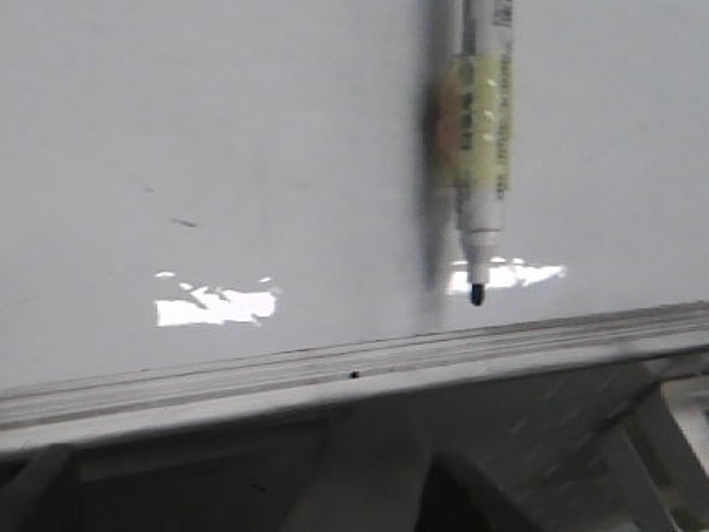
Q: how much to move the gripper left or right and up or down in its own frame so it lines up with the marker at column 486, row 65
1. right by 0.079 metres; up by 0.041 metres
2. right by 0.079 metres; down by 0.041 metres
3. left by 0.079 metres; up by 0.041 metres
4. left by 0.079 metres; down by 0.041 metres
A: 1
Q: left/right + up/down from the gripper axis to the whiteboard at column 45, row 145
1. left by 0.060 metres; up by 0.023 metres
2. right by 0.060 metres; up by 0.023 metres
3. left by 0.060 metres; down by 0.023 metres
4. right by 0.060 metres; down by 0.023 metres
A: 1
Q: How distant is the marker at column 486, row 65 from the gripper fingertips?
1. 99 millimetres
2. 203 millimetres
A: 2
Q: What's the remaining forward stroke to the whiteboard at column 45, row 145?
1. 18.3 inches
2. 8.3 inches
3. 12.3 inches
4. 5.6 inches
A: 4
